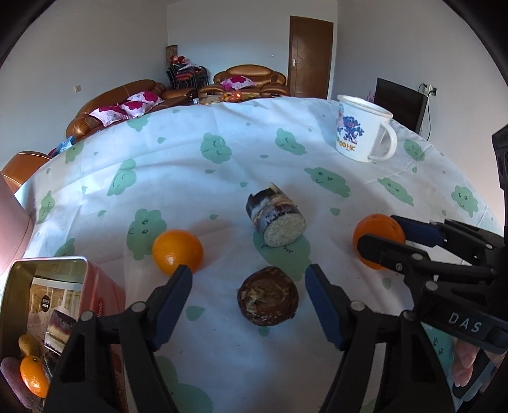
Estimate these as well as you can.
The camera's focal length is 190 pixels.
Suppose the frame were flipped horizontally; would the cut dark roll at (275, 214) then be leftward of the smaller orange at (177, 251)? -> yes
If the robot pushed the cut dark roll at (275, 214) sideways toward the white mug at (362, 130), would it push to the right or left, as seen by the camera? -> right
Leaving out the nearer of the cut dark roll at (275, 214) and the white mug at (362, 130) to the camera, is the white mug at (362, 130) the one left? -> yes
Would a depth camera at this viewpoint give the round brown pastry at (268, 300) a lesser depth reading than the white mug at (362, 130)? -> yes
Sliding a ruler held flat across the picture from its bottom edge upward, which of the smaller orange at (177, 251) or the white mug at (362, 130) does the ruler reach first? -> the smaller orange
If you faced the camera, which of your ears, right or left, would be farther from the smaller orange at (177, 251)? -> left
